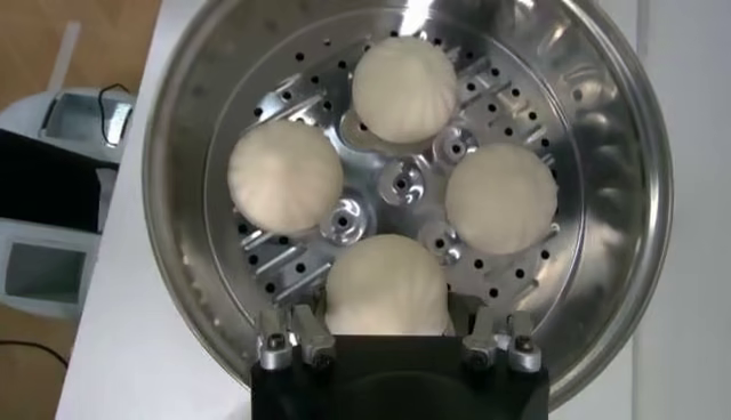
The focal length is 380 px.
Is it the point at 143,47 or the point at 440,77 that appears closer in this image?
the point at 440,77

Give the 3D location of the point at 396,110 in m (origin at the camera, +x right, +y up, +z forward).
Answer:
(0.019, 0.074, 0.268)

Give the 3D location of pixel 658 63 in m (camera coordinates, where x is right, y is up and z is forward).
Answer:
(0.354, 0.185, 0.460)

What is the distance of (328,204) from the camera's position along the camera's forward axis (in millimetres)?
265

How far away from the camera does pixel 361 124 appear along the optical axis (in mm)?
297

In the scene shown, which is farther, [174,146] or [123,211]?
[123,211]

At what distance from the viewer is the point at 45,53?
4.103 feet

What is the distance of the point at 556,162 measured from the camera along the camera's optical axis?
0.957 ft

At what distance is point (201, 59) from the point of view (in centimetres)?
23.0

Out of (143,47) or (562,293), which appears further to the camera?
(143,47)

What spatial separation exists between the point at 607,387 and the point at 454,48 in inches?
15.09

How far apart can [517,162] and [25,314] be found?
1281 millimetres

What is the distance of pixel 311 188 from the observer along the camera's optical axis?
253mm

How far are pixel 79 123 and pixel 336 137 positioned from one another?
40.73 inches

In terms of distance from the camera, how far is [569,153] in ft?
0.951

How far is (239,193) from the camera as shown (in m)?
0.252

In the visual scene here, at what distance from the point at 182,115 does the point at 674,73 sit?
1.812 feet
